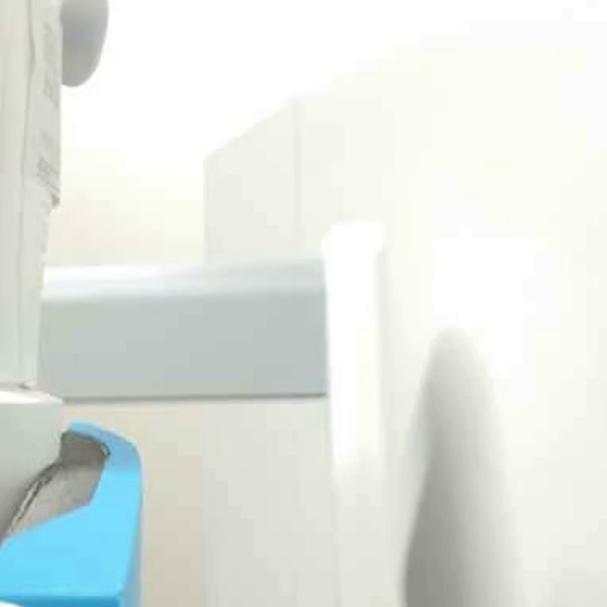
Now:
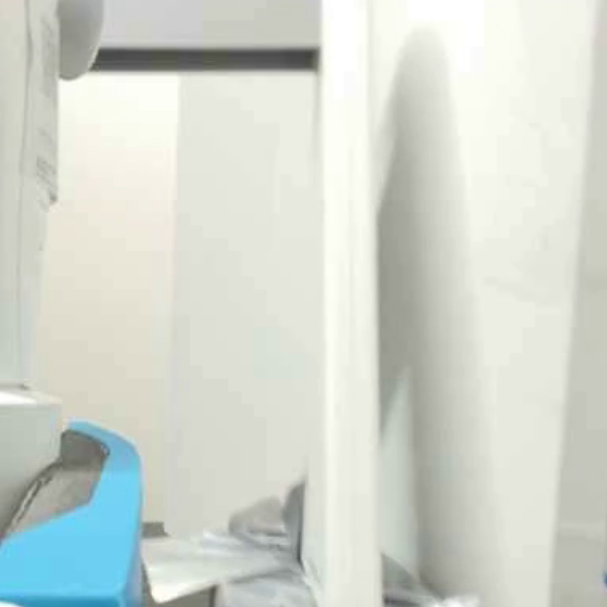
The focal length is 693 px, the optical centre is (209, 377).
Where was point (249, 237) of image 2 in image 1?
[279, 462]
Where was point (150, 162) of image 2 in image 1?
[198, 248]
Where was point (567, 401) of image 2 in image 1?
out of view
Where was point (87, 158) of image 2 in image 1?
[134, 248]
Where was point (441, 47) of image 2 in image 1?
[475, 360]
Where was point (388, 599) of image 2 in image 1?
out of view
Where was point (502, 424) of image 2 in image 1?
out of view
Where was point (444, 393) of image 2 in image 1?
out of view
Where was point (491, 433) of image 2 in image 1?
out of view
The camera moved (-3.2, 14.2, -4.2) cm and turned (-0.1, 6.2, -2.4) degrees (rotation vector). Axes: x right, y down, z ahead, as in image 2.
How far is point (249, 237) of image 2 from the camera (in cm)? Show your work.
Same point in image 1: (279, 462)
Lens distortion: small
With the camera's turn undone = (279, 462) rotated by (0.1, -6.2, 2.4) degrees = (200, 462)
Parallax in y = 462 - 237 = 225 px
Pixels from centre = 462 - 377 = 85 px
Depth = (focal length × move down - pixels from centre × move ahead) / parallax = (693 × 14.2 - 85 × (-4.2)) / 225 = (9840.6 - (-357)) / 225 = 10197.6 / 225 = 45.3 cm
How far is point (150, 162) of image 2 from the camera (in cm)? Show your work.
Same point in image 1: (198, 248)
Lens distortion: small
With the camera's turn undone = (198, 248) rotated by (0.1, -6.2, 2.4) degrees = (128, 244)
Parallax in y = 244 - 162 = 82 px
Pixels from centre = 244 - 377 = -133 px
Depth = (focal length × move down - pixels from centre × move ahead) / parallax = (693 × 14.2 - (-133) × (-4.2)) / 82 = (9840.6 - 558.6) / 82 = 9282 / 82 = 113.2 cm
